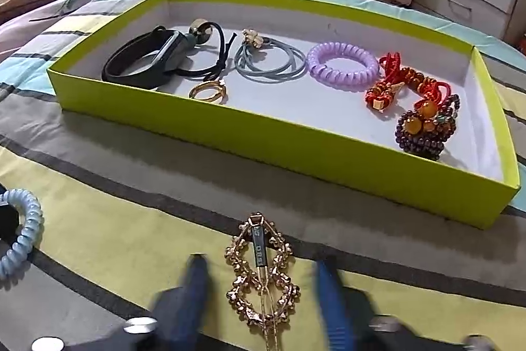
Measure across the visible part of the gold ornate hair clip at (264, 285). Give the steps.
Physical size: about 2.6 cm
Edges: (231, 287), (297, 284)
Apparent size = sqrt((297 - 231)^2 + (287 - 284)^2) = 66 px
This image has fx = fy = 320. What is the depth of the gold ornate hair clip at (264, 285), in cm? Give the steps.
Distance = focal length * physical size / apparent size = 320 * 2.6 / 66 = 12.6 cm
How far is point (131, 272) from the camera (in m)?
0.125
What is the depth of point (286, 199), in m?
0.146
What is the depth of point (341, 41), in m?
0.235
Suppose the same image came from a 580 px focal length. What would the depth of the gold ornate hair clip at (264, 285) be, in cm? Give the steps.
Distance = focal length * physical size / apparent size = 580 * 2.6 / 66 = 22.8 cm
